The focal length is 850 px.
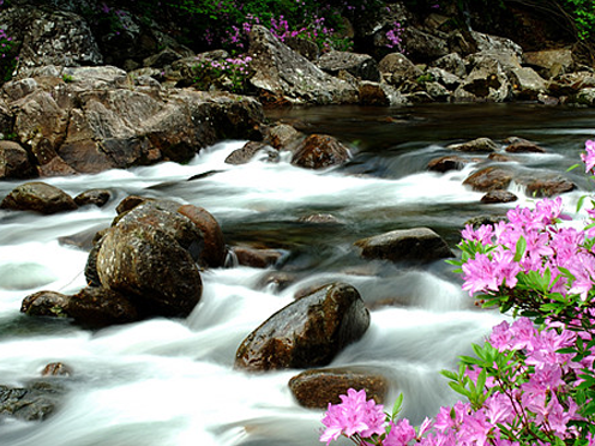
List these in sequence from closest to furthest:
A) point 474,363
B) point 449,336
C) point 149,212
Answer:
point 474,363 → point 449,336 → point 149,212

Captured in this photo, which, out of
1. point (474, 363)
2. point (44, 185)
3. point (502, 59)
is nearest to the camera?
point (474, 363)

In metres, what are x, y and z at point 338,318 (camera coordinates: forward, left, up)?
(4.67, -0.23, -0.52)

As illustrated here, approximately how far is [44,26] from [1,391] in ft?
38.1

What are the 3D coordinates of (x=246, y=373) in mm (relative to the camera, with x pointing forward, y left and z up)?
(4587, 270, -808)

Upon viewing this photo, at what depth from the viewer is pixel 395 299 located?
546cm

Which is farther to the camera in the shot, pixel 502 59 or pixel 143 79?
pixel 502 59

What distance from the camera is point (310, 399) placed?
421 cm

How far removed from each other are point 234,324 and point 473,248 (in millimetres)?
3725

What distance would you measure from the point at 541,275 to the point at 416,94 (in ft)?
47.1

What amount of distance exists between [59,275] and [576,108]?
9872mm

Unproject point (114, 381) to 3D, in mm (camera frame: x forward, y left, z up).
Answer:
(4655, 977, -856)

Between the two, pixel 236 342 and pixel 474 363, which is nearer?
pixel 474 363

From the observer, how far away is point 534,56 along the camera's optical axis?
1877 centimetres

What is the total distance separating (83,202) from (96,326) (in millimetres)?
2990

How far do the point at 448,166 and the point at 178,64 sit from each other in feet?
25.2

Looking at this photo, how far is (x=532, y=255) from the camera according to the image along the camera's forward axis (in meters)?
1.61

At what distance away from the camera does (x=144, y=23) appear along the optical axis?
16892mm

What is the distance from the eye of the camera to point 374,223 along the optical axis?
23.7 ft

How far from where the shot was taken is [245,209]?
801 centimetres

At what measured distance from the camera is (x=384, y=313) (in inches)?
207

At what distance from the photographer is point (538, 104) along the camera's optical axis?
47.4 feet

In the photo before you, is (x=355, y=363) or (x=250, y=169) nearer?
(x=355, y=363)
